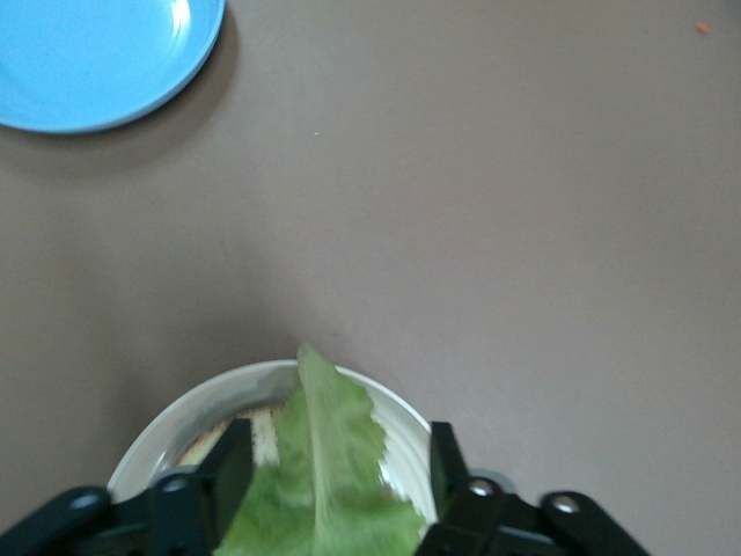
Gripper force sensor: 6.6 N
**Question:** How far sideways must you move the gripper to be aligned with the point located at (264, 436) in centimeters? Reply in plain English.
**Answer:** Just about 4.8 cm to the left.

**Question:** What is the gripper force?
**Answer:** 6.6 N

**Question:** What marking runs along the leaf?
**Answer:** A pale rib runs lengthwise down its middle.

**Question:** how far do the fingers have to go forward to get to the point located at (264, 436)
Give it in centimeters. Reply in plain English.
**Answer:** 7.8 cm or so.

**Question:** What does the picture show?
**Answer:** A black two-fingered gripper is over a white dish with a green lettuce leaf, with part of a blue dish nearby on a plain grayish-brown surface.

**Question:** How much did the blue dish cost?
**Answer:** Can't tell from the photo.

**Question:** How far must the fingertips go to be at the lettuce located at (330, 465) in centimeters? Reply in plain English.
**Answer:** My estimate: 4.7 cm.

